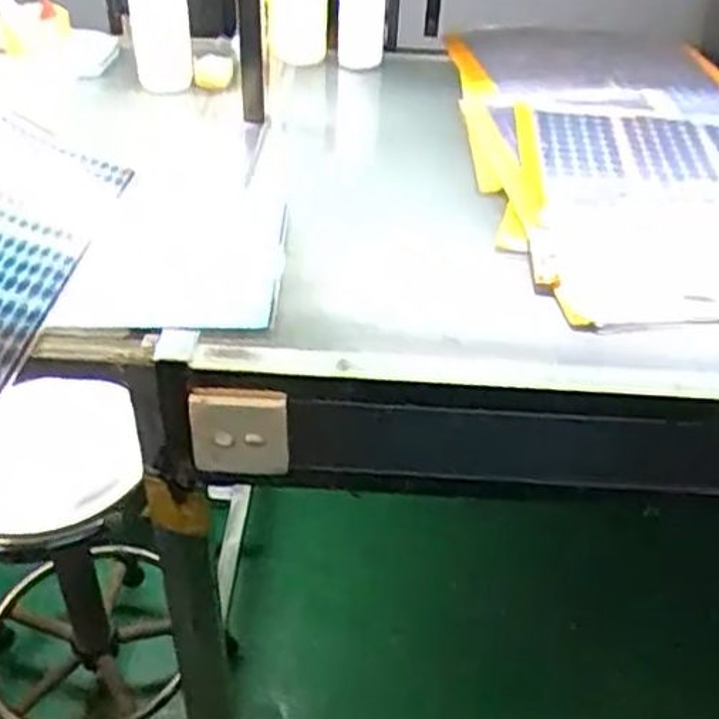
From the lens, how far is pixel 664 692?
1597 mm

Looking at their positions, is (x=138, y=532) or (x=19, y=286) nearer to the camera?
(x=19, y=286)

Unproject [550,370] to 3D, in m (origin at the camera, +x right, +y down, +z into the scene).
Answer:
(0.177, 0.010, 0.825)

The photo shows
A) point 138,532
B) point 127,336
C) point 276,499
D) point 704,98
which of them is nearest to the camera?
point 127,336

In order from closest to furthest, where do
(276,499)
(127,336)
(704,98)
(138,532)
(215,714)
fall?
1. (127,336)
2. (215,714)
3. (704,98)
4. (138,532)
5. (276,499)

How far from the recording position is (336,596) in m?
1.693

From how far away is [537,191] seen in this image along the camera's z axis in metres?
1.163

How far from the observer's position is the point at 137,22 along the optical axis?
1.286 meters

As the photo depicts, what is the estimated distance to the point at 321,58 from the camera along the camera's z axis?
1515mm

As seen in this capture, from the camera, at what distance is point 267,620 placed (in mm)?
1712

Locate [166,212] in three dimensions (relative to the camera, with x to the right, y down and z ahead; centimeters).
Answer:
(-31.2, -23.8, 143.1)

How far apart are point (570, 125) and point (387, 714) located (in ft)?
3.696

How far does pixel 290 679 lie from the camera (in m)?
1.714

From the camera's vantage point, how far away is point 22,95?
1.400 m

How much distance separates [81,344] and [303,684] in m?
1.099

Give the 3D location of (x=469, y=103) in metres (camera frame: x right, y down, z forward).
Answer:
(0.165, -0.384, 1.325)

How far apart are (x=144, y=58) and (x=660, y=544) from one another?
114.8cm

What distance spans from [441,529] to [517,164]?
2.342ft

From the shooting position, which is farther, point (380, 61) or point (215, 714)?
point (380, 61)

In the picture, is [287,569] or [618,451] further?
[287,569]

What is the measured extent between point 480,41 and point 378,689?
119.9 centimetres

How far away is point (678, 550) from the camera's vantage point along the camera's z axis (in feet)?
4.965

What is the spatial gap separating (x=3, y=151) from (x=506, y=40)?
2.755 ft
